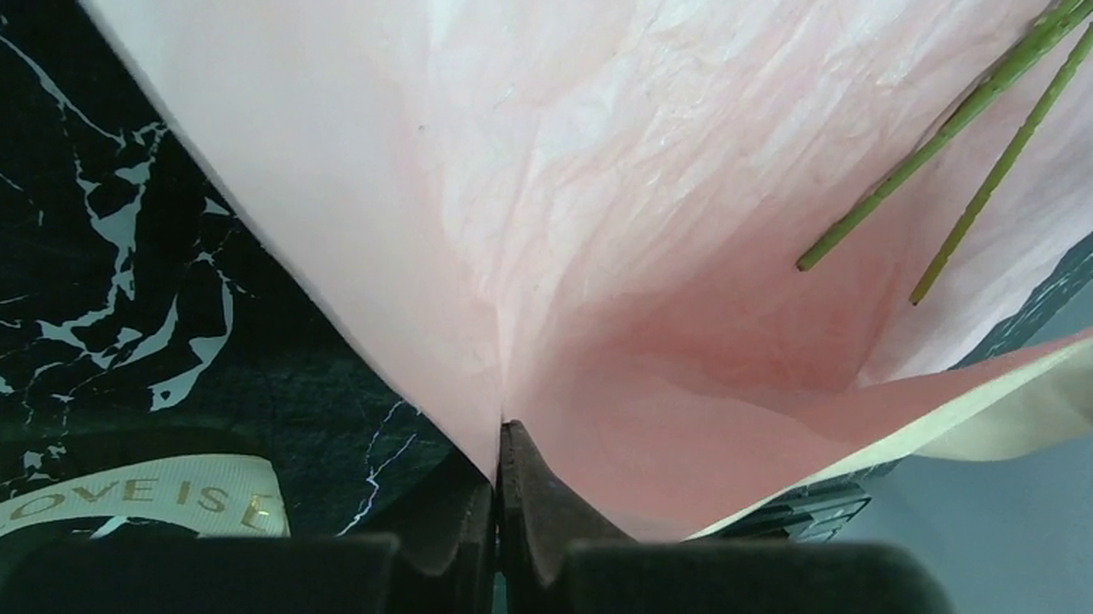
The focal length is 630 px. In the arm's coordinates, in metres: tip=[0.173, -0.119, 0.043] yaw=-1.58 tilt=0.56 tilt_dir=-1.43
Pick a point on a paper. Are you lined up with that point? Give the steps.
Paper: at (541, 179)
Spot straight below the gripper: (458, 377)
Gap right in the image ≈ 0.028 m
Gap up in the image ≈ 0.045 m
Image right, in the arm's axes = (cos(yaw), sin(yaw)) = (cos(-1.58), sin(-1.58)) = (-0.009, -1.000)
Image up, in the arm's axes = (-sin(yaw), cos(yaw)) = (1.000, -0.009)
Move = gap right × image right + gap up × image up = 0.028 × (-0.009, -1.000) + 0.045 × (1.000, -0.009) = (0.045, -0.028) m
Goal = tip + move = (0.173, -0.119) + (0.045, -0.028) = (0.218, -0.147) m
Distance to move = √(0.045² + (-0.028)²) = 0.053 m
Lined up (within 0.02 m)? 0.053 ≥ 0.02, so no
